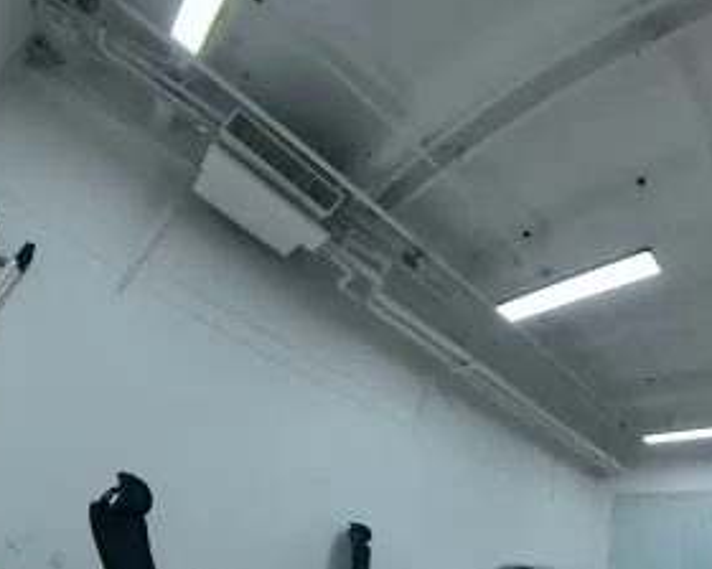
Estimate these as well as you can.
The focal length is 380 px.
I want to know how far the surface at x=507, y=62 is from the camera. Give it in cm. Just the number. 189.7
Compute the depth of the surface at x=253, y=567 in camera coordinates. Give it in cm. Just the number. 215.6
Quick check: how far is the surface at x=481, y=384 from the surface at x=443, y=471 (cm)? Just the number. 87.7
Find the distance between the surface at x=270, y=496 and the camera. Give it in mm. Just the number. 2414
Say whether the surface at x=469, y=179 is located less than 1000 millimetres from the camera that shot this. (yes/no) no
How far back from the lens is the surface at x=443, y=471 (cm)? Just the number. 310.6
